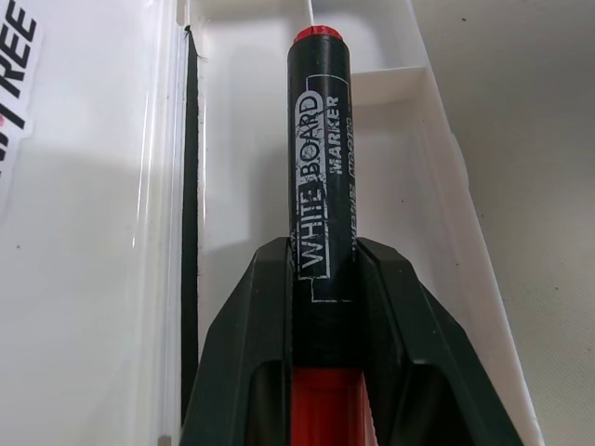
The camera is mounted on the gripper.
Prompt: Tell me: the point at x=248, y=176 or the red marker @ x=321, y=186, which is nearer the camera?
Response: the red marker @ x=321, y=186

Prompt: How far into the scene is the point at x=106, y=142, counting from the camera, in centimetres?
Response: approx. 10 cm

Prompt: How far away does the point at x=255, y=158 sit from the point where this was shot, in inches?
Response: approx. 5 in

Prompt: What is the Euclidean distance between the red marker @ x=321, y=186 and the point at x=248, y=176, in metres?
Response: approx. 0.04 m

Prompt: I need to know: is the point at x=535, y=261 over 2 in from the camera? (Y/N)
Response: Y

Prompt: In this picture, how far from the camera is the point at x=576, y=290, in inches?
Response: approx. 4 in

